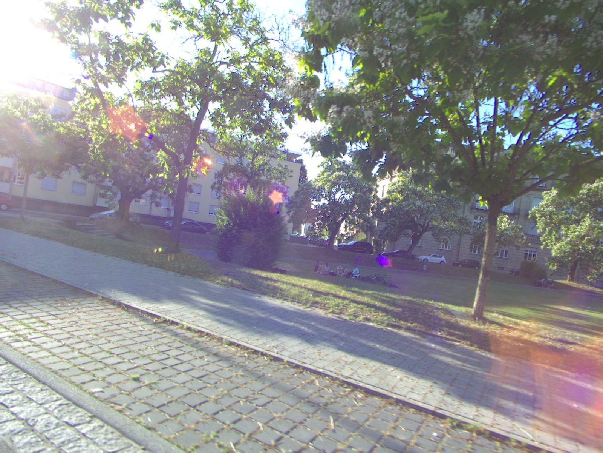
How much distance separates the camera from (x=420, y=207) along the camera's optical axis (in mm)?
37743

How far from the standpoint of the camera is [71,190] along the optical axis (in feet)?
160

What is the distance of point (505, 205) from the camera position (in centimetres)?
659

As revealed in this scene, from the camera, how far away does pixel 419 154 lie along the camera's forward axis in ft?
17.8

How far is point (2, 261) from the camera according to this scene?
8.35m

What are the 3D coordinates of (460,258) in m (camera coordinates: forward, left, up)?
(61.93, -26.86, -5.20)

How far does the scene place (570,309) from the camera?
2187cm

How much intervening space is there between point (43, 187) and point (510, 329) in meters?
54.2

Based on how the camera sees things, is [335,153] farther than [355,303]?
No

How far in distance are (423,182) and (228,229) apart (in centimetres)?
785

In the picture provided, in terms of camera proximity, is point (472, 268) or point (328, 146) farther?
point (472, 268)

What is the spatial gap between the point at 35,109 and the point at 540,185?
2018cm

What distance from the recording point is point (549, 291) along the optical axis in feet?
118

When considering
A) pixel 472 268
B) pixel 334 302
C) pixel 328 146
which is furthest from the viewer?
pixel 472 268

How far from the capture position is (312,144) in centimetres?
583

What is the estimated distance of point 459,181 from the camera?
7595 millimetres

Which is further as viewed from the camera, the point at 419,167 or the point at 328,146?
the point at 419,167

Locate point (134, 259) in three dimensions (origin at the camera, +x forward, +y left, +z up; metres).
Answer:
(10.43, 4.62, -0.88)

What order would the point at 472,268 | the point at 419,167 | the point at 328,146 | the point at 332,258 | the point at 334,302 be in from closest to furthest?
the point at 328,146
the point at 419,167
the point at 334,302
the point at 332,258
the point at 472,268

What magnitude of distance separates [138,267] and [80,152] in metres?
11.3

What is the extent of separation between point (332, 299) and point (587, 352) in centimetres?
435

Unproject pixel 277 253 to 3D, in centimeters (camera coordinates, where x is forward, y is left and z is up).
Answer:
(1353, 84, -96)

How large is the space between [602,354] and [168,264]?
9.42 m
